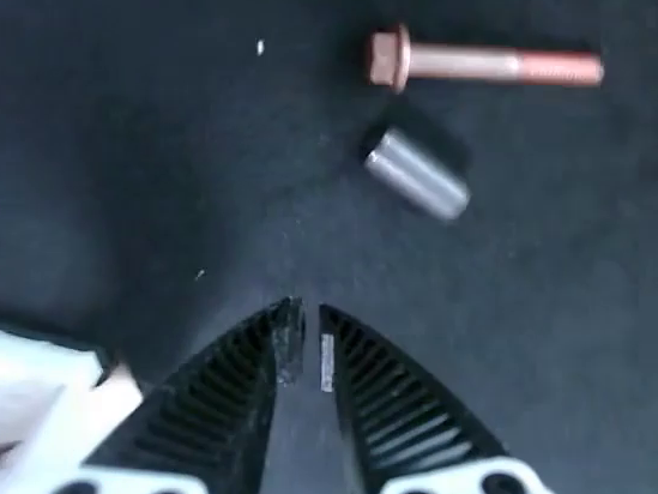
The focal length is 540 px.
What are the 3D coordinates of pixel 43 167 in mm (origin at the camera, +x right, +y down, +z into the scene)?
(-94, -26, 179)

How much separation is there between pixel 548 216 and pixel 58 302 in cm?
18.7

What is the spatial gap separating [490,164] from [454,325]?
6.7 cm

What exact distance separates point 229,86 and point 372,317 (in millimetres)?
103

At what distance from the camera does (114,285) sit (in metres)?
0.197

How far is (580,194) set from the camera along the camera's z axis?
0.215 m

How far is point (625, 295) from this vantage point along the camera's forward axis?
233 mm

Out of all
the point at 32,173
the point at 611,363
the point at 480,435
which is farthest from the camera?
the point at 611,363

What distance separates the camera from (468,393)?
9.30 inches

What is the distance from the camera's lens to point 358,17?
0.180 metres

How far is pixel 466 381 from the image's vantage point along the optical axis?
0.234 metres

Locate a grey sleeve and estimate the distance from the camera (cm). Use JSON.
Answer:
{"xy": [418, 173], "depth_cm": 19.4}

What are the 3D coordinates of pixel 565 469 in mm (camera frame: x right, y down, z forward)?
(110, 104, 260)

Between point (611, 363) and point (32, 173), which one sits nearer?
point (32, 173)

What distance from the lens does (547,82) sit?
198 millimetres

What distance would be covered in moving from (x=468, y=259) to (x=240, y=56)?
11.5 centimetres

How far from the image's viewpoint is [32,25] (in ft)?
0.535

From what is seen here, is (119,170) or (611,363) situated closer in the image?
(119,170)
